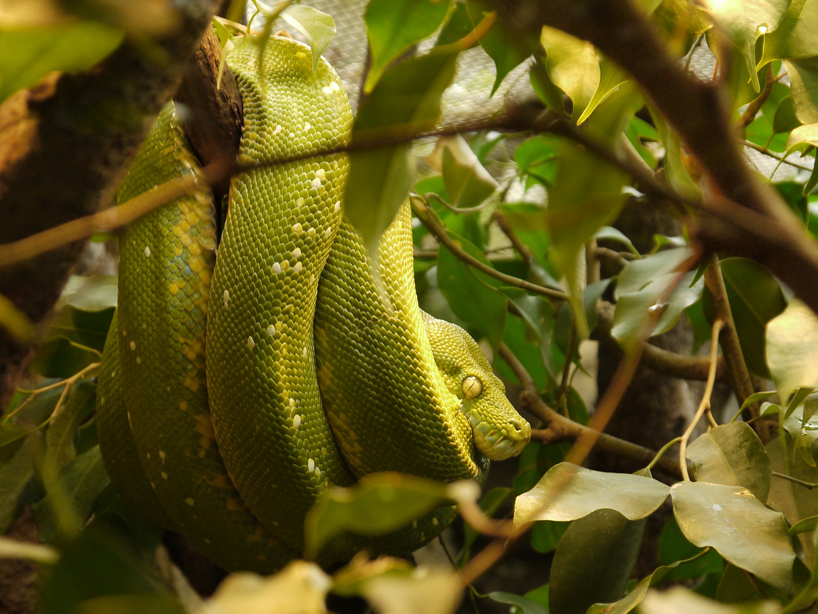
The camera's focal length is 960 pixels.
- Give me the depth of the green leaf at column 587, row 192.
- 26.4 centimeters.
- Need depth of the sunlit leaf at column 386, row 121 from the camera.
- 28.3 centimeters.
